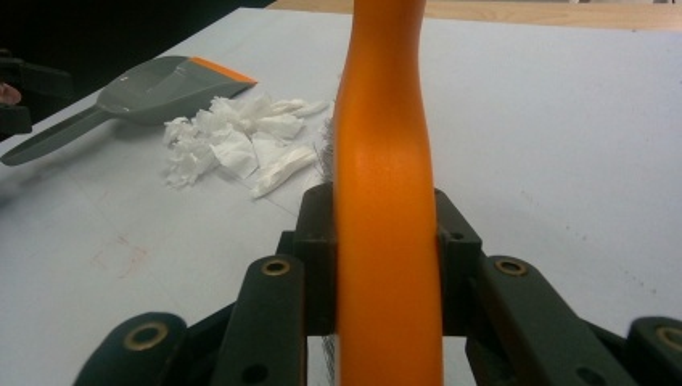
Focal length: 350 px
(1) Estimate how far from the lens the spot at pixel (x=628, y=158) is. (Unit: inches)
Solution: 8.3 inches.
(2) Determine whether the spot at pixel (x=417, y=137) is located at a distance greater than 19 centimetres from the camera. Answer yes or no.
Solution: no
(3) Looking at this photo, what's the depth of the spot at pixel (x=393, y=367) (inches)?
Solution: 2.7 inches.
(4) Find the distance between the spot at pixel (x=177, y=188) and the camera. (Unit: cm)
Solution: Approximately 30.0 centimetres.
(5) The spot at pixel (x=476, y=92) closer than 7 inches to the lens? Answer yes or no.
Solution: no
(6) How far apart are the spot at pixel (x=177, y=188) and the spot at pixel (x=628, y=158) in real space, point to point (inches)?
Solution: Close to 12.9 inches.
